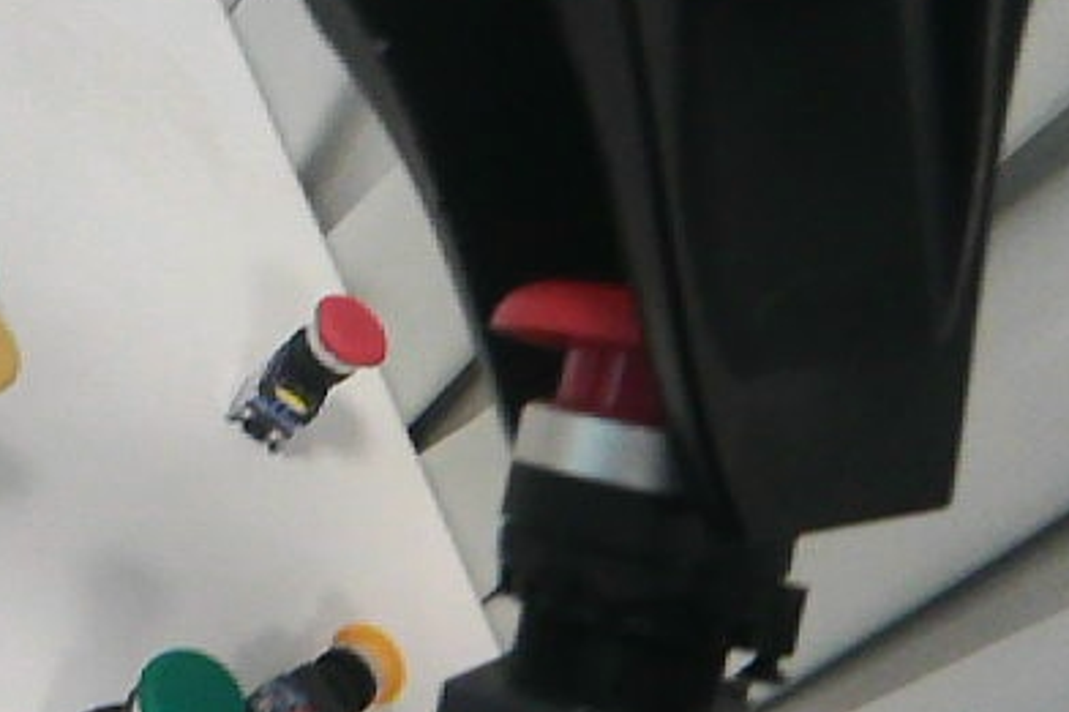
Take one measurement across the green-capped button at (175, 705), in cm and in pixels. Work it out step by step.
Physical size ≈ 3.7 cm
Edge pixels: (137, 705), (244, 705)
Size in pixels = 244 − 137 = 107 px
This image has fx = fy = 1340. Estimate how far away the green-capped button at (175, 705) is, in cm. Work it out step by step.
Depth = focal length × physical size ÷ size in pixels = 1340 × 3.7 ÷ 107 = 46.3 cm
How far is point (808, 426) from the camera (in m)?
0.117
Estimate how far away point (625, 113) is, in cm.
10.8
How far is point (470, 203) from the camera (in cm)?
15.1
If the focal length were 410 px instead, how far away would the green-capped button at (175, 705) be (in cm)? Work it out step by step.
Depth = focal length × physical size ÷ size in pixels = 410 × 3.7 ÷ 107 = 14.2 cm
